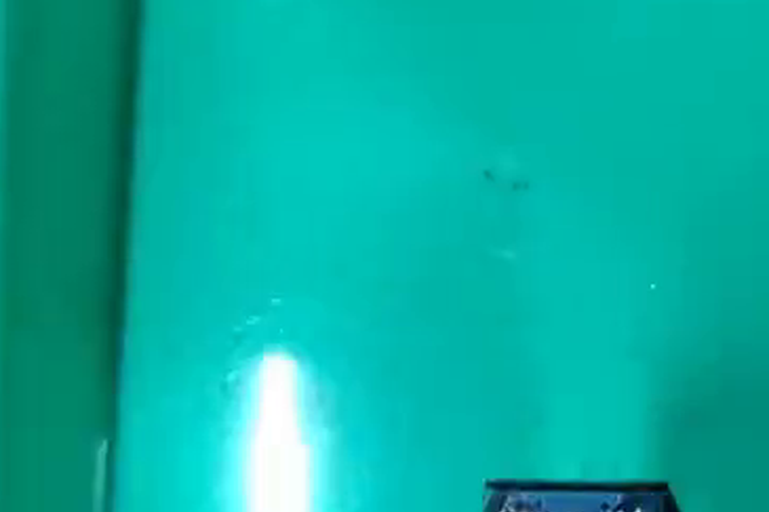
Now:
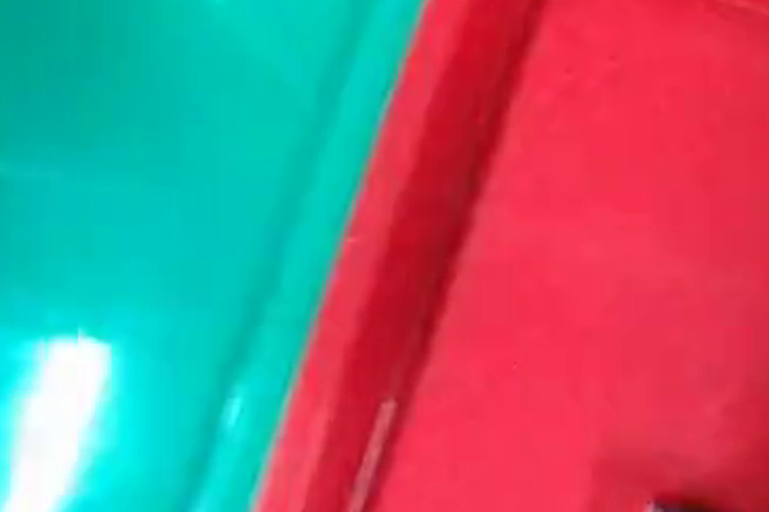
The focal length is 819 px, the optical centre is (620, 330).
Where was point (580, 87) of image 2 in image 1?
out of view
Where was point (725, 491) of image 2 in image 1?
out of view
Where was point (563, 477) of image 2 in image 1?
out of view
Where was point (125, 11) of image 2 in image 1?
out of view
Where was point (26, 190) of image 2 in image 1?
[555, 183]
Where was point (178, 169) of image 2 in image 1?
[742, 107]
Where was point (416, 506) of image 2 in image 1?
out of view
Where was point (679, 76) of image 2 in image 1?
out of view
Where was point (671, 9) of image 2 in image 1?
out of view
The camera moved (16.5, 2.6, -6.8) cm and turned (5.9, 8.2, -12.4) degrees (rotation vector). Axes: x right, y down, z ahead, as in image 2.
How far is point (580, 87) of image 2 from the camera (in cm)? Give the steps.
In image 1: out of view, so can't triangulate
Depth: about 29.3 cm
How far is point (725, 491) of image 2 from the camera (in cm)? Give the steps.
In image 1: out of view, so can't triangulate
Depth: about 28.7 cm
